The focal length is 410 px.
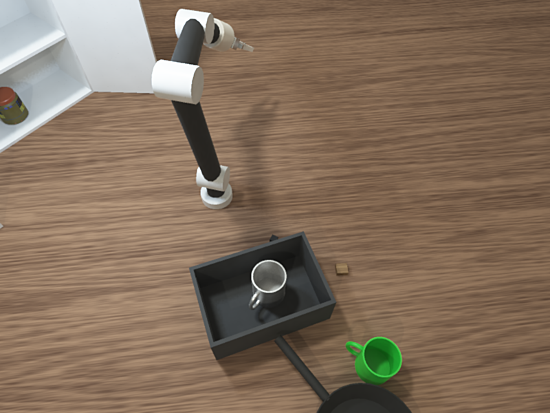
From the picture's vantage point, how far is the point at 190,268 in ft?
3.227

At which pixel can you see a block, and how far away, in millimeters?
[342, 269], 1100 millimeters

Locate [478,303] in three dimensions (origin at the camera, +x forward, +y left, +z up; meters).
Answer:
(1.071, -0.533, -0.253)

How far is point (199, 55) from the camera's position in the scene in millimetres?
882

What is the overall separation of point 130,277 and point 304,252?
47.2 cm

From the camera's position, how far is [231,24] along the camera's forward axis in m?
1.725

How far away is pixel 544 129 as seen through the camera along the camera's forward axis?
4.648 ft

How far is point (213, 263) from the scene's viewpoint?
3.256 feet

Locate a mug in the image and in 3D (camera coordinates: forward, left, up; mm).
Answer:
(376,359), at (986, -245, -370)

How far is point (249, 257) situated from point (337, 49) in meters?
1.021

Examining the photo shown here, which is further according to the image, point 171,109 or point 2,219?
point 171,109

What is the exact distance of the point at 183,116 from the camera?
84.7 cm

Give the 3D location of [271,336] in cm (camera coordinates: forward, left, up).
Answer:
(98.6, 0.9, -31.5)

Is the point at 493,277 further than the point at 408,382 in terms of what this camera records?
Yes

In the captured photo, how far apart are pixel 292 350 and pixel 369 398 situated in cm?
20.8

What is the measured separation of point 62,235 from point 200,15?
2.340 ft

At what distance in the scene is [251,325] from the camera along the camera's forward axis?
102.8 cm

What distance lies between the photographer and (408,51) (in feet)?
5.379

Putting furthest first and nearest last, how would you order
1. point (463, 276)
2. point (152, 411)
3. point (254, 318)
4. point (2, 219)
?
point (2, 219) > point (463, 276) > point (254, 318) > point (152, 411)
